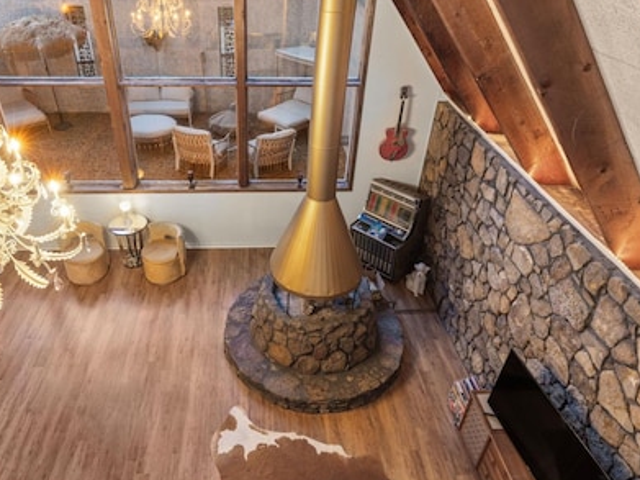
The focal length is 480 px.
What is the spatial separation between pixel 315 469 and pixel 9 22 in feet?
16.9

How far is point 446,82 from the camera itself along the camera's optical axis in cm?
517

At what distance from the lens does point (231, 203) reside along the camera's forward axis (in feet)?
19.3

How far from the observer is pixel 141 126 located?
19.2 ft

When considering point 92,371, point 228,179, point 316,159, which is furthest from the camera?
point 228,179

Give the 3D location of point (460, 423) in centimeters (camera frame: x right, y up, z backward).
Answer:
(116, -154, -430)

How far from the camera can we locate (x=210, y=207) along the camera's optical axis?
5.87 metres

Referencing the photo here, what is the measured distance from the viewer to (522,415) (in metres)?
3.54

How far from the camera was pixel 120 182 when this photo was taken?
560cm

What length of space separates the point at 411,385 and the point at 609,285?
2.20 metres

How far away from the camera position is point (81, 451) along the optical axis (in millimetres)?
3878

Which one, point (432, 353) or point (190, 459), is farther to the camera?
point (432, 353)

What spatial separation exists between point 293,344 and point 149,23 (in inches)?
140

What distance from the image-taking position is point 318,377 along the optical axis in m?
4.57

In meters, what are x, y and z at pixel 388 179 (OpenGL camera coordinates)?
(0.82, 0.76, -6.02)

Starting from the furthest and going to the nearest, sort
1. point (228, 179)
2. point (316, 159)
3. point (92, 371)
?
point (228, 179), point (92, 371), point (316, 159)

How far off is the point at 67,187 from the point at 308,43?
3261mm

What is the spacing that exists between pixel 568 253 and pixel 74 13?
487 cm

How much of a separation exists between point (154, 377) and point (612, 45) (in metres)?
4.27

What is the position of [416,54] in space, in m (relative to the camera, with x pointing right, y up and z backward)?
(1.01, 2.00, -5.24)

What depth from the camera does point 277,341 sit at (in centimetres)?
450

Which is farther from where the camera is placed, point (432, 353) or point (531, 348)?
point (432, 353)

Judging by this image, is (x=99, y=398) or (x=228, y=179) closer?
(x=99, y=398)
